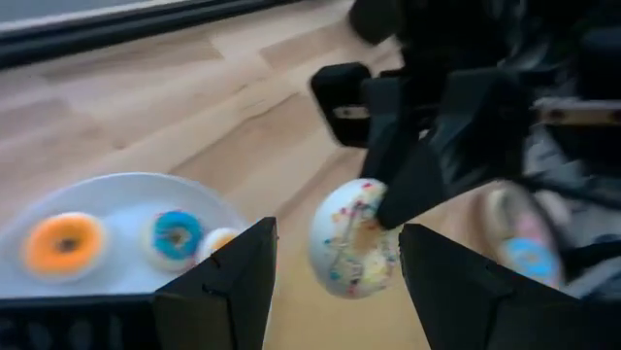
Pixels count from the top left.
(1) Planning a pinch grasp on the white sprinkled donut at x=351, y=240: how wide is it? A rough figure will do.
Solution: 34mm, roughly.
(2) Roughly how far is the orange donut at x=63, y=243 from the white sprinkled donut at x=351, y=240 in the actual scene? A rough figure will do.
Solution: It comes to 209mm.
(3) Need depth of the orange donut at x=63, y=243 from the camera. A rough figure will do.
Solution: Roughly 213mm from the viewpoint.
